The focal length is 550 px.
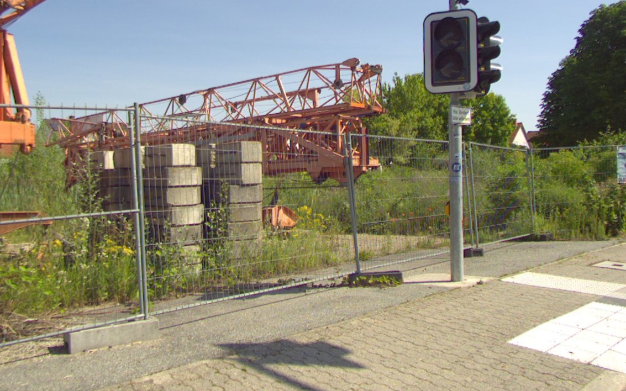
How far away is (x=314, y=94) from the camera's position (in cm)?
1368

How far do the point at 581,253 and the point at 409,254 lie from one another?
2.71 metres

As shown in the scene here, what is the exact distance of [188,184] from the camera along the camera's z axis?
8074 mm

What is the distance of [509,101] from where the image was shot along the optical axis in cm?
7148

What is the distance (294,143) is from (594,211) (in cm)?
687

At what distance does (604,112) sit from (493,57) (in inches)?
1696

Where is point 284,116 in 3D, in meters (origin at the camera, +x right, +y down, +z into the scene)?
(-0.72, -1.89, 13.52)

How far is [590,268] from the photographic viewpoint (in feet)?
27.7

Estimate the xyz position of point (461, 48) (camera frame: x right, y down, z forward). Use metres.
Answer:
(1.77, -1.72, 6.89)

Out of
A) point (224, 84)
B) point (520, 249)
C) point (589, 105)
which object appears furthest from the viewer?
point (589, 105)

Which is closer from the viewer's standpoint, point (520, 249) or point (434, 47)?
point (434, 47)

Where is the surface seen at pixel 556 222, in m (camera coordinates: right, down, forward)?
(5.24, 0.54, 12.95)

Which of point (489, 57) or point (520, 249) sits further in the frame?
point (520, 249)

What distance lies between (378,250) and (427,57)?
203 inches

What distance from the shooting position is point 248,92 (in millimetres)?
13686

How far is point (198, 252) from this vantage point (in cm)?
816

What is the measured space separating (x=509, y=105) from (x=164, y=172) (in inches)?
2657

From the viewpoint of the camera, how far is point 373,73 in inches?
496

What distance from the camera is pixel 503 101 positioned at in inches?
2690

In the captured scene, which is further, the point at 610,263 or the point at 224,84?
the point at 224,84

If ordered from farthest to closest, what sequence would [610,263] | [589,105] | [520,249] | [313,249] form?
[589,105] → [520,249] → [313,249] → [610,263]

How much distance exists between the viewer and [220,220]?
8621 millimetres

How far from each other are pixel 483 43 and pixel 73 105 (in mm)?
5193
